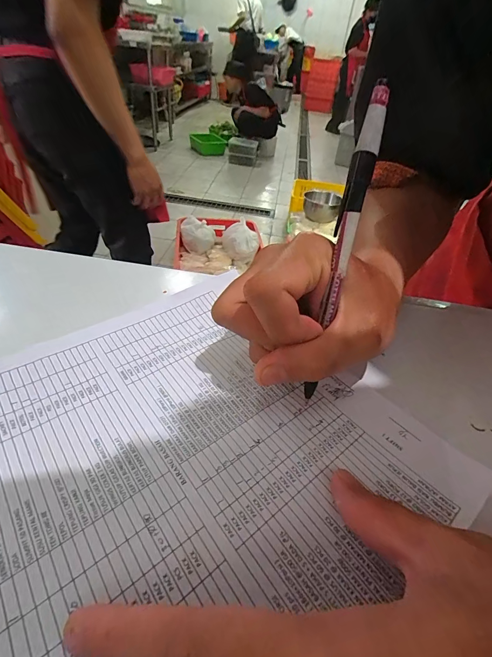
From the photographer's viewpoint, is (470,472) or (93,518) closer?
(93,518)

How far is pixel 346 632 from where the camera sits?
7.2cm

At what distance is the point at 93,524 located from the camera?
0.130m

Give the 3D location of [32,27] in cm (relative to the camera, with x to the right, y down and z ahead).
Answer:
(-42.1, -59.3, 64.0)

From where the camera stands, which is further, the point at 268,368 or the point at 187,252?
the point at 187,252

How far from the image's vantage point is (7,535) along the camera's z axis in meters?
0.125

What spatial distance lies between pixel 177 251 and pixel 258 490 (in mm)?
1533

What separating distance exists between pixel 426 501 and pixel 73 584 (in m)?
0.149

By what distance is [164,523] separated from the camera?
0.435ft

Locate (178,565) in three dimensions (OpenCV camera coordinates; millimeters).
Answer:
(-26, 89, 122)

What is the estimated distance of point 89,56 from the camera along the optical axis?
2.159ft

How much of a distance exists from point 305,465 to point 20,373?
16.1 cm

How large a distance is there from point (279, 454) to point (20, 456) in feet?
0.395

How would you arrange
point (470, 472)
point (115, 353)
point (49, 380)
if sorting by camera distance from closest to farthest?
point (470, 472) → point (49, 380) → point (115, 353)

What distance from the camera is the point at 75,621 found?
0.331 ft

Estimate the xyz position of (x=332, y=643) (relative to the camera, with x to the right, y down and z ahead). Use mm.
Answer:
(19, 68, 71)

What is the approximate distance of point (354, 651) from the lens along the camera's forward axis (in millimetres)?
68

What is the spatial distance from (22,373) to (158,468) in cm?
9.8

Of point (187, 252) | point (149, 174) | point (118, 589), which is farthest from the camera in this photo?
point (187, 252)

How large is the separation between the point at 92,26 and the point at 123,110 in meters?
0.283

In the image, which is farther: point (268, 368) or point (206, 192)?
point (206, 192)

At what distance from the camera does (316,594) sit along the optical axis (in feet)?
0.392

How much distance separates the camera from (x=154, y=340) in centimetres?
21.2
